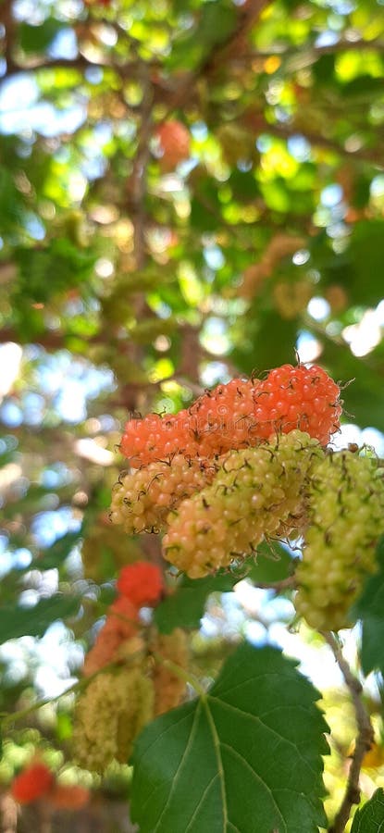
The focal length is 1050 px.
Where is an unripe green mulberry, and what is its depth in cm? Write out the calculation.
Position in the image: (242, 504)
Edge pixels: (174, 564), (316, 441)
Apparent size = √((316 - 174)² + (564 - 441)²) = 188 px
Actual size ≈ 2.4 cm
Distance = focal length · actual size / apparent size = 1050 · 2.4 / 188 = 13.4 cm
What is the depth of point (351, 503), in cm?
12.6
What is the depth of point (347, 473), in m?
0.13
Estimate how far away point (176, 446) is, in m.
0.15
